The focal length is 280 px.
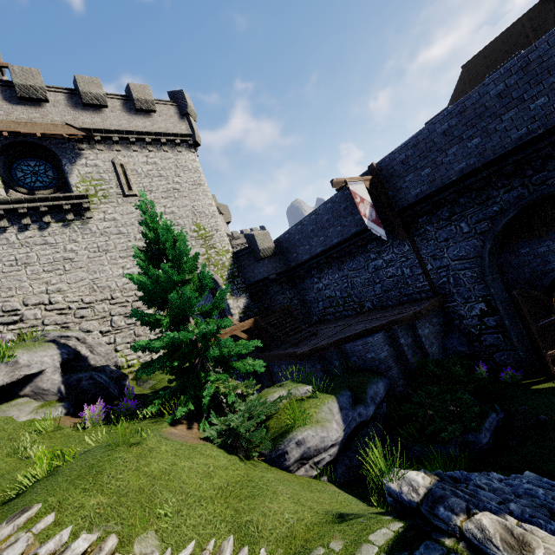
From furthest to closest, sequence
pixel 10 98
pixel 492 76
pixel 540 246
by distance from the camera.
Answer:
pixel 10 98 > pixel 540 246 > pixel 492 76

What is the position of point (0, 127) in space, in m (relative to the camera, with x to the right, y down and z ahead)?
(-14.02, -7.62, 14.05)

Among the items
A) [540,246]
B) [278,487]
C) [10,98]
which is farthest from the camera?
[10,98]

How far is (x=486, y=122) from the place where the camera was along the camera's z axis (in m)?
9.93

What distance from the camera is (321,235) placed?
17.4 meters

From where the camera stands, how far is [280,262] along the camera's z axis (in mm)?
20562

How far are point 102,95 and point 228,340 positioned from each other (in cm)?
1874

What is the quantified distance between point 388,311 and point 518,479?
27.9 feet

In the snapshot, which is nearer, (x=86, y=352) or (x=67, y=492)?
(x=67, y=492)

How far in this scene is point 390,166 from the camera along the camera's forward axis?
12992 mm

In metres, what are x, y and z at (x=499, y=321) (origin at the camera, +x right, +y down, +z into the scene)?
(9.24, 1.83, 11.57)

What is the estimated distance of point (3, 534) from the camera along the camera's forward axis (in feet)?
12.1

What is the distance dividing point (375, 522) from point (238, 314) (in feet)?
49.5

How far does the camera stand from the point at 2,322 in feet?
40.3

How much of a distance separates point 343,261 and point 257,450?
1271 centimetres

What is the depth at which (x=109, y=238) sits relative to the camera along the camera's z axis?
16.1 meters

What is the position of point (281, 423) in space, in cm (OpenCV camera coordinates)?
(10, 390, 740)

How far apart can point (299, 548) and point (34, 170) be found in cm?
2102

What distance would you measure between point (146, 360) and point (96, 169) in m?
11.8

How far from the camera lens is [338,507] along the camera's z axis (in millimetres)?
5348

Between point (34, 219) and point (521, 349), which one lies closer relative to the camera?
point (521, 349)

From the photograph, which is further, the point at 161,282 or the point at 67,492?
the point at 161,282

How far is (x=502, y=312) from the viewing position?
11.2m
